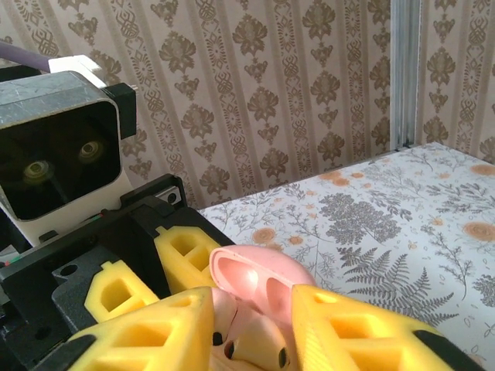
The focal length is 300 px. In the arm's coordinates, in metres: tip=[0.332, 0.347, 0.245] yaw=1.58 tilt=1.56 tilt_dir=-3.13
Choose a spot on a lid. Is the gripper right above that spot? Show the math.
Lid: pixel (263, 273)
Where the gripper would land: (256, 312)
Error right in the picture ≈ 0.003 m
Error up in the picture ≈ 0.008 m
Picture right, in the arm's axes = (cos(yaw), sin(yaw)) = (cos(1.58), sin(1.58)) = (-0.009, 1.000)
Picture up, in the arm's axes = (-sin(yaw), cos(yaw)) = (-1.000, -0.009)
Move = error right × picture right + error up × picture up = 0.003 × (-0.009, 1.000) + 0.008 × (-1.000, -0.009) = (-0.008, 0.003) m
Goal = tip + move = (0.332, 0.347) + (-0.008, 0.003) = (0.324, 0.350) m
Length of the move = √((-0.008)² + 0.003²) = 0.009 m
Lined up (within 0.02 m)? 0.009 < 0.02, so yes
